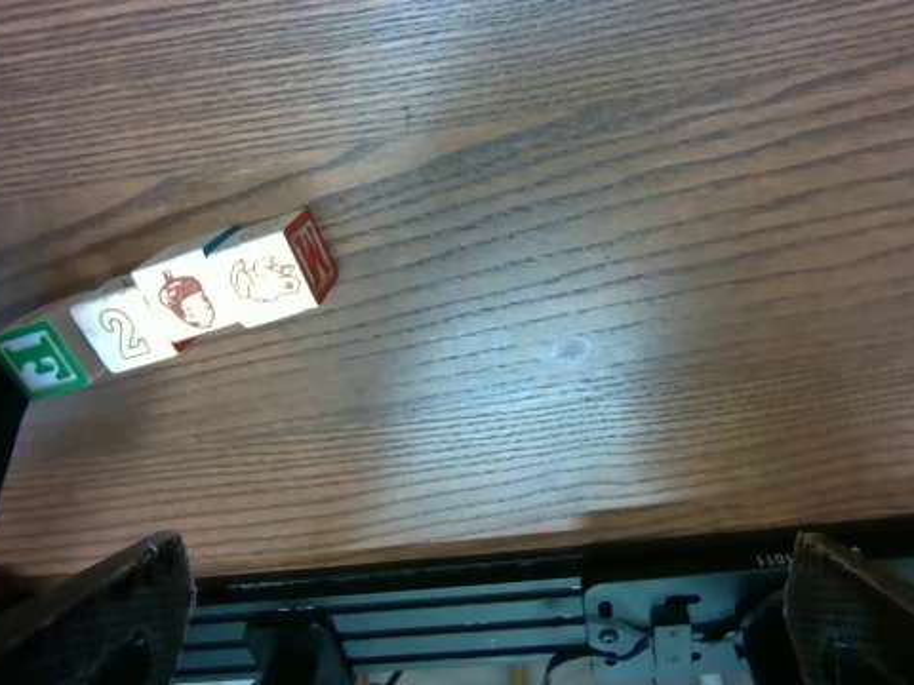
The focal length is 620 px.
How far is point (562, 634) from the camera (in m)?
0.31
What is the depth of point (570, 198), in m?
0.23
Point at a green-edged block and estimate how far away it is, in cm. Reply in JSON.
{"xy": [31, 352], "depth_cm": 22.8}
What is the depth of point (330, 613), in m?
0.32
